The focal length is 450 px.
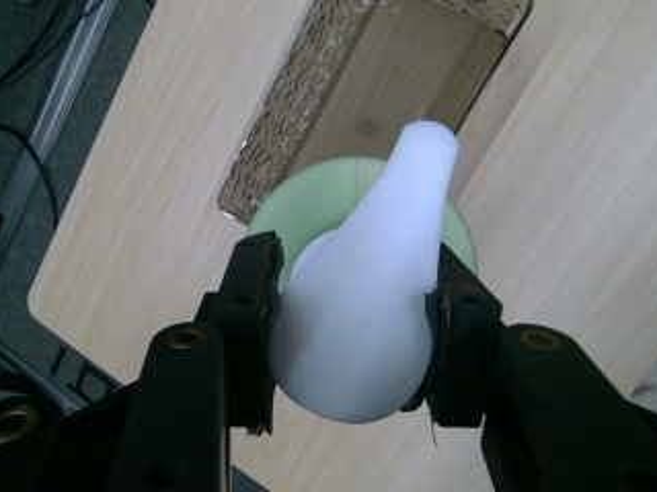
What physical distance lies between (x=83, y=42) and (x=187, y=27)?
0.89 meters

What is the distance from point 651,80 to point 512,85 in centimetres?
11.0

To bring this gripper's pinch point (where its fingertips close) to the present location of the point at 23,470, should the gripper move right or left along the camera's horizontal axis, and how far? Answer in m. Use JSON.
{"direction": "left", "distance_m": 0.036}

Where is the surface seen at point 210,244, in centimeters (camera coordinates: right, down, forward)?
(-12.9, -0.1, 47.9)

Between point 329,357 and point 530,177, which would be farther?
point 530,177

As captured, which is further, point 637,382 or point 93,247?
point 93,247

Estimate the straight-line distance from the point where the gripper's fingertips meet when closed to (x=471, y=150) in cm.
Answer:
35.1

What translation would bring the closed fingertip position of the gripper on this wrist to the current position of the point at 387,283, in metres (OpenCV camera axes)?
(0.010, 0.000, -0.024)

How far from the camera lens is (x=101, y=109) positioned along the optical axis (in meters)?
1.15

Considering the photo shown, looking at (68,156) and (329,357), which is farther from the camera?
(68,156)

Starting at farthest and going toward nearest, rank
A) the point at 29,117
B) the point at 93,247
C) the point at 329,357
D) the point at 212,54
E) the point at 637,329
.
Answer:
1. the point at 29,117
2. the point at 93,247
3. the point at 212,54
4. the point at 637,329
5. the point at 329,357

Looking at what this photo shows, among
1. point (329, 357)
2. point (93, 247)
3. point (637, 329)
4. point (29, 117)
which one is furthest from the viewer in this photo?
point (29, 117)

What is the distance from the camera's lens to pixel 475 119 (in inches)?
16.62

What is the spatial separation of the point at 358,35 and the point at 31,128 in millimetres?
1144

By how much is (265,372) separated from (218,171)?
0.41m

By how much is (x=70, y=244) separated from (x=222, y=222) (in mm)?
198

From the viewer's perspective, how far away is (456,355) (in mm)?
82

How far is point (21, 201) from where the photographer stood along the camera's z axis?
1.20m

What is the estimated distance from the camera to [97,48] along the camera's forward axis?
1126mm

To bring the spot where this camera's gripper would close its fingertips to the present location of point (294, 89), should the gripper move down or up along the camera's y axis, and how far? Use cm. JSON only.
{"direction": "up", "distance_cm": 15.5}

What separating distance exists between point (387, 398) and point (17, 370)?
1508 mm

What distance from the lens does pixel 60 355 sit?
122.4cm

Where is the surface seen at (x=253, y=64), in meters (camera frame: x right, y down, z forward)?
(-0.077, -0.187, 0.453)

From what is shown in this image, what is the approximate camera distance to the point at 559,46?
405 millimetres

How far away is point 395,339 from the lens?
8.8 centimetres

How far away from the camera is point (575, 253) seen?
0.42 m

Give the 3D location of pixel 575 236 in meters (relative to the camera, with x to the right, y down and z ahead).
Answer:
(0.223, -0.008, 0.417)
